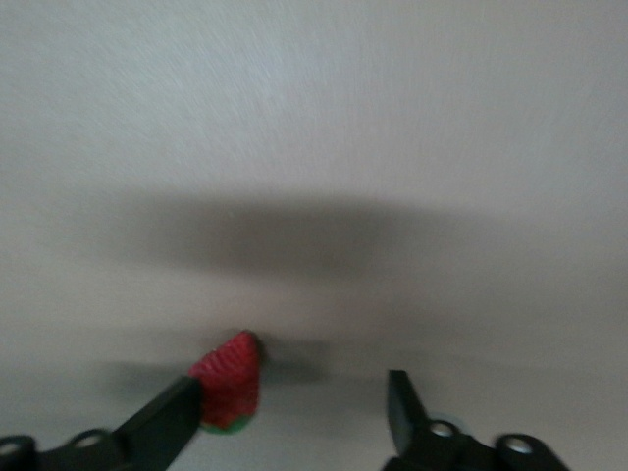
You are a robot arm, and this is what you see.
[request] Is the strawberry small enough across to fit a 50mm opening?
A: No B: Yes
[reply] B: Yes
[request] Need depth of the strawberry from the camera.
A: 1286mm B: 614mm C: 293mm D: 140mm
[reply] D: 140mm
